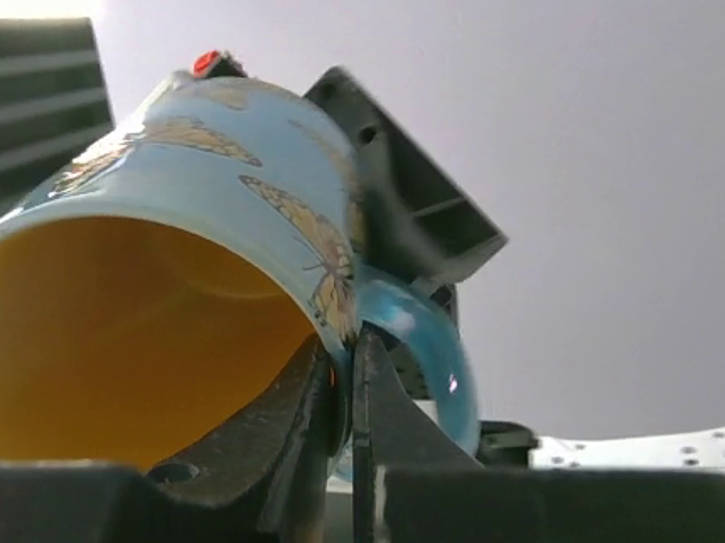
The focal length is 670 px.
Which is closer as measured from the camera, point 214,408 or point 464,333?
point 214,408

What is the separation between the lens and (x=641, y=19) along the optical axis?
2.220ft

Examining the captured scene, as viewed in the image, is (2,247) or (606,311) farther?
(606,311)

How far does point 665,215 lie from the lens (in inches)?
29.37

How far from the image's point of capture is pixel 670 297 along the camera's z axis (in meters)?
0.781

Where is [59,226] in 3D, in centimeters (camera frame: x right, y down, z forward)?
(-7.2, -1.1, 15.8)

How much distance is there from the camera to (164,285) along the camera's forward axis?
0.663 ft

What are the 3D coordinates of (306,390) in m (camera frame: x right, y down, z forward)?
(-0.009, 0.019, 0.106)

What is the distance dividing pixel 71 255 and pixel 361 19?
643 millimetres

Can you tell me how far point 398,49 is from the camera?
0.745 meters

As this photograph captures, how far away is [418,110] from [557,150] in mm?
164

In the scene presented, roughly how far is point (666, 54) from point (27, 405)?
70.8 centimetres

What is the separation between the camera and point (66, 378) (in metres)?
0.167

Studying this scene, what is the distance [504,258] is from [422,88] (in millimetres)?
228

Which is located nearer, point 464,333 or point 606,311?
point 606,311

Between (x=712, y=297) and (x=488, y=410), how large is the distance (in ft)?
1.034

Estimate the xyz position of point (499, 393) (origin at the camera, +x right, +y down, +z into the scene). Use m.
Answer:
(0.183, 0.163, 0.884)

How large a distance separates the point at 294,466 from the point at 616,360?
2.695 feet

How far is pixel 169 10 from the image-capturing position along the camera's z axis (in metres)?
0.788

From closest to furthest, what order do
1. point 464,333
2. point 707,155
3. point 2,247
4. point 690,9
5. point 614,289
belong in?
1. point 2,247
2. point 690,9
3. point 707,155
4. point 614,289
5. point 464,333

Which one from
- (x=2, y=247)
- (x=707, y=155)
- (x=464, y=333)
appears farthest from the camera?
(x=464, y=333)

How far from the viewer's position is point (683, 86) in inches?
27.21

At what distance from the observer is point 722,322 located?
0.780 meters
